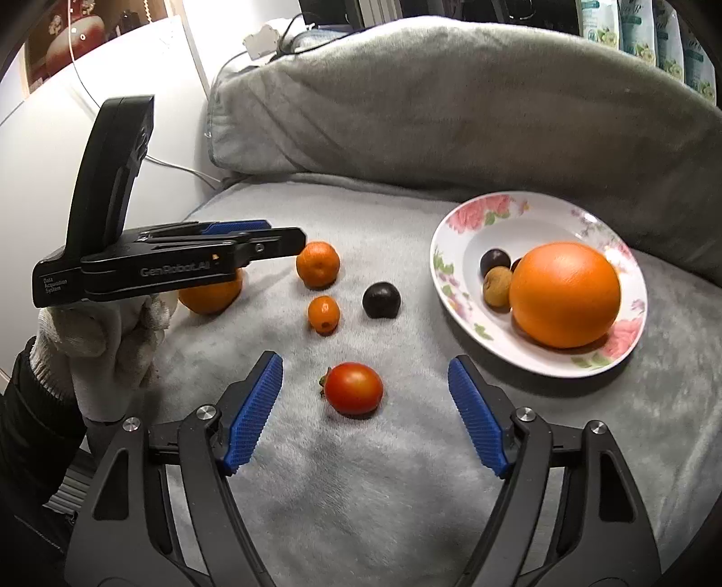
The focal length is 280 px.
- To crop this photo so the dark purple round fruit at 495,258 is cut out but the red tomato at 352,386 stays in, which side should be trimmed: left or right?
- right
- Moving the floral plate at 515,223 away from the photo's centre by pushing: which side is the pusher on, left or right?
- left
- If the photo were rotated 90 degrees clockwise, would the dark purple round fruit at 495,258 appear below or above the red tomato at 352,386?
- below
